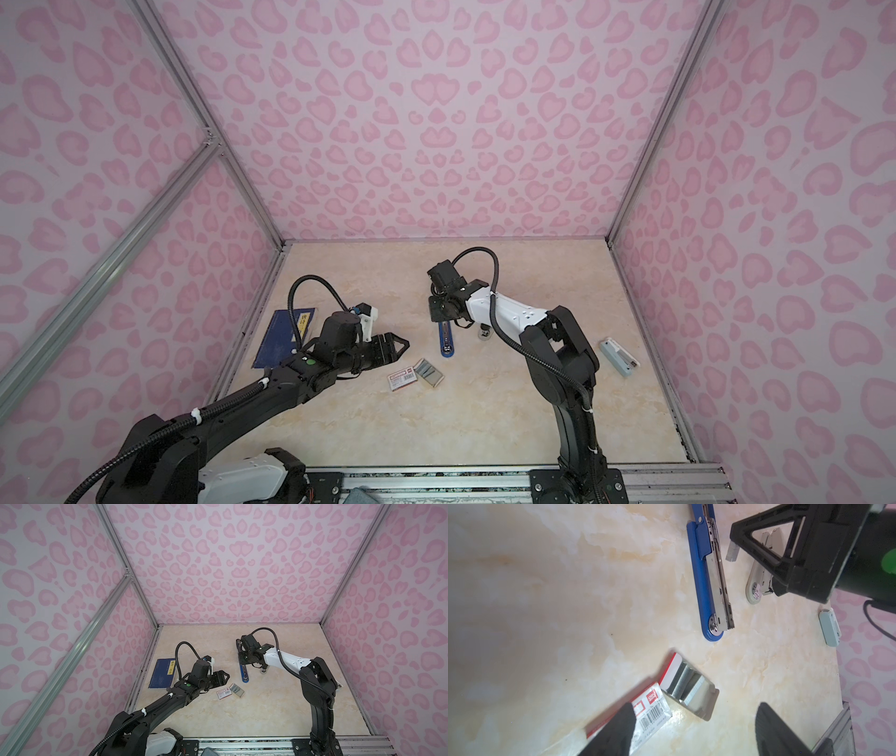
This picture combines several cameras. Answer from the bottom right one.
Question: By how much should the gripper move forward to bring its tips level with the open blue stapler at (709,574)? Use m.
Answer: 0.165

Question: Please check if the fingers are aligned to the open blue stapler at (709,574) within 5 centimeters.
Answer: Yes

